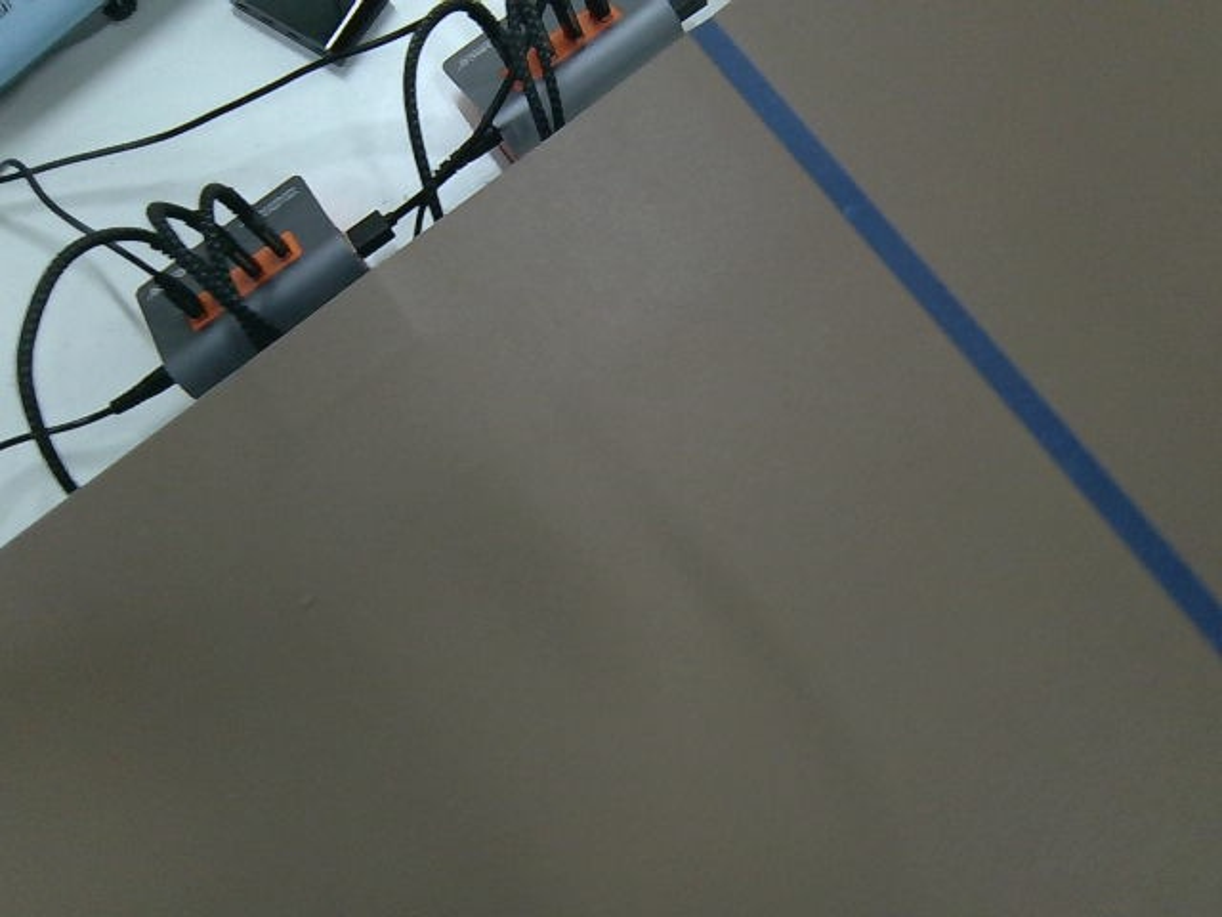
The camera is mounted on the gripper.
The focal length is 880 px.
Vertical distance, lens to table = 28 centimeters
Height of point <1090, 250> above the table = 0 centimeters
